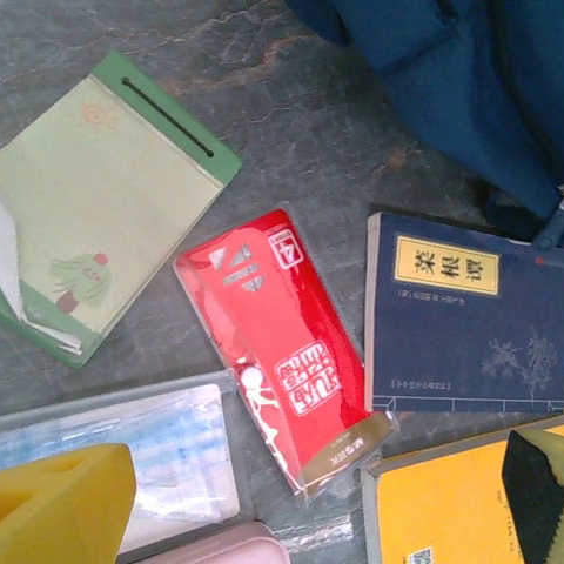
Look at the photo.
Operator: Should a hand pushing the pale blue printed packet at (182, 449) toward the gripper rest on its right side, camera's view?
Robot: No
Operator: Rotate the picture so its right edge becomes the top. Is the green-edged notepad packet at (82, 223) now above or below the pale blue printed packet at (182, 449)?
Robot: Below
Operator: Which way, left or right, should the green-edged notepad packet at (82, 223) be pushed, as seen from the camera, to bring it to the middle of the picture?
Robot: Right
